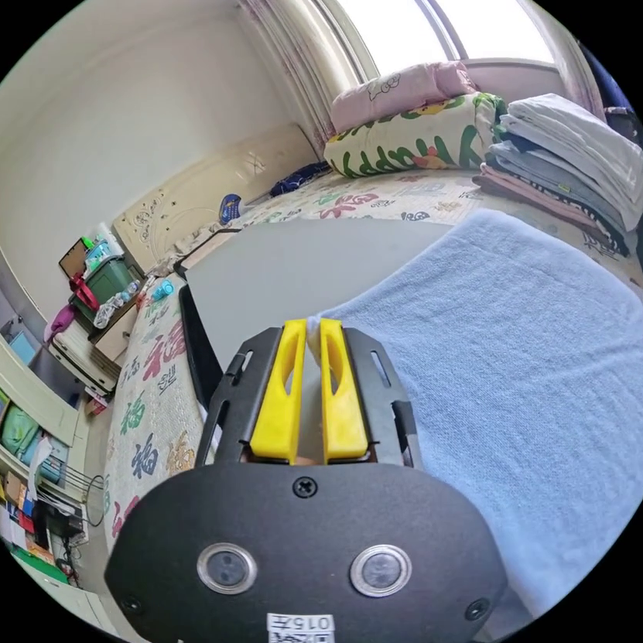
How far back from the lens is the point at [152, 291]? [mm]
1281
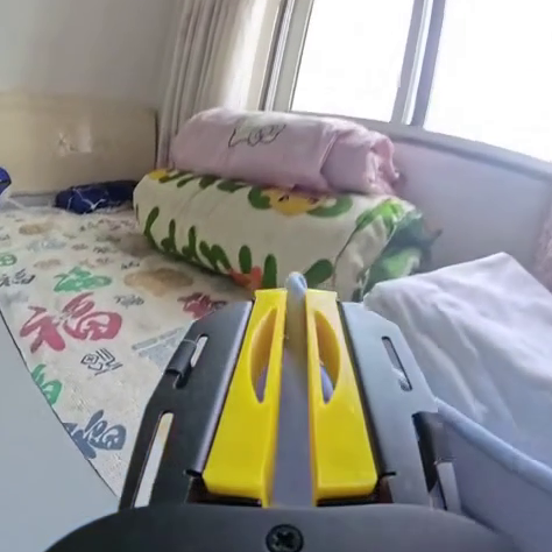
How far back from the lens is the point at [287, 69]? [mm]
2043
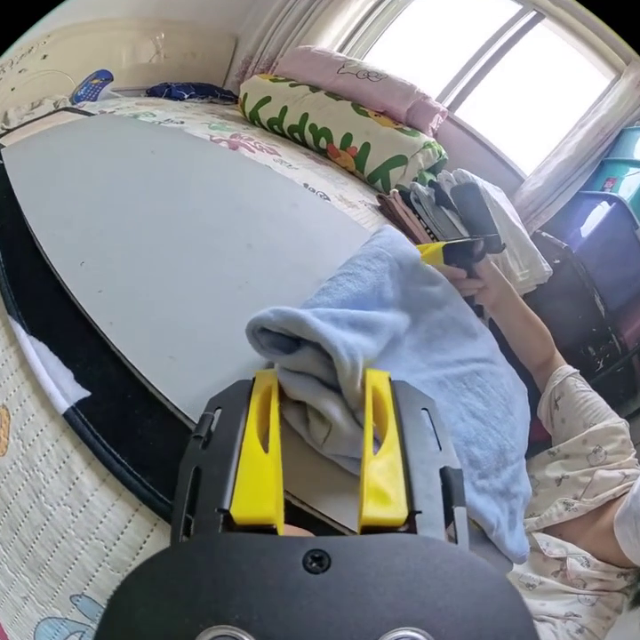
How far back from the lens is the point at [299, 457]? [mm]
170
